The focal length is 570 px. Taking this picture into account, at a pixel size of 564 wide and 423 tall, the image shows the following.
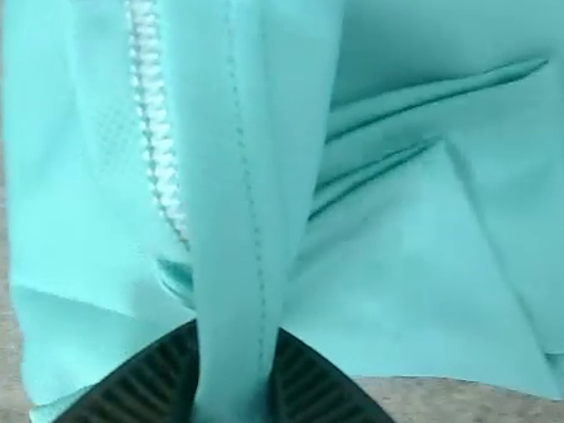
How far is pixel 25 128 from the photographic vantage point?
0.537 feet

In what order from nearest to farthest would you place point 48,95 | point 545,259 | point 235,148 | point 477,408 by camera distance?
point 235,148 < point 48,95 < point 545,259 < point 477,408

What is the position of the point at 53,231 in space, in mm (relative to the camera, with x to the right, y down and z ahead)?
(-69, 6, 171)

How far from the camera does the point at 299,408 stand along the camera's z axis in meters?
0.100

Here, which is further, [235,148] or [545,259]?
[545,259]

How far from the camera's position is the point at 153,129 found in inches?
4.13

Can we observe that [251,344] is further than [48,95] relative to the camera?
No

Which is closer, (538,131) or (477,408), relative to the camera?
(538,131)

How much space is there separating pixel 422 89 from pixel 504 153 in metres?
0.033

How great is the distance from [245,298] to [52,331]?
0.353 feet

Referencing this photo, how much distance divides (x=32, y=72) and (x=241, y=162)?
9.0cm

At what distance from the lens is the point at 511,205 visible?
0.585ft

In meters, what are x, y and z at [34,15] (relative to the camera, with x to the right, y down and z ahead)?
(-0.066, -0.052, 0.154)

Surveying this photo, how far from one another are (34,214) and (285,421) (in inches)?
4.39

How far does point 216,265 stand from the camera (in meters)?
0.103

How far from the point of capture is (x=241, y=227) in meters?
0.102

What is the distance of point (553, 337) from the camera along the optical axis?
0.194m

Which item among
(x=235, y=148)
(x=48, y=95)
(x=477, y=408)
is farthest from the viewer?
(x=477, y=408)

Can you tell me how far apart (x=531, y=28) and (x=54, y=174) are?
0.140 meters

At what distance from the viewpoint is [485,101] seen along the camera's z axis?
0.543 ft

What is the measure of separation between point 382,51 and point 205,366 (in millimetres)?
100

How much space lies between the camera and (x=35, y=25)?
155mm

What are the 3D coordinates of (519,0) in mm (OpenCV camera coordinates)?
(64, -57, 159)
